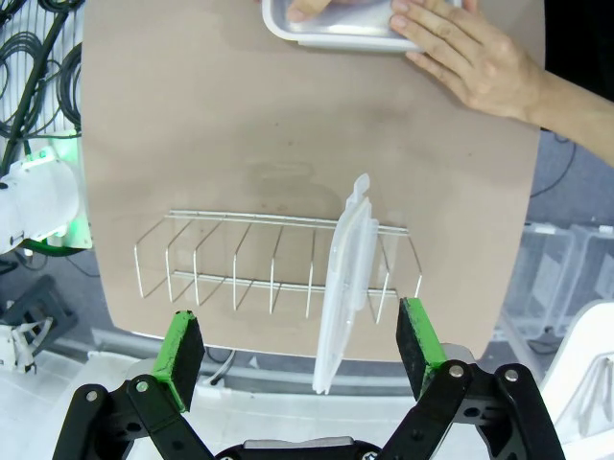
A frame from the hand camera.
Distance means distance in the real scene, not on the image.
The distance from point 208,162 to point 467,121 is 310 mm.
Point 208,162 has a depth from the camera of 406 mm.
Depth comparison of point 260,365 and point 518,223: the farther is point 260,365.
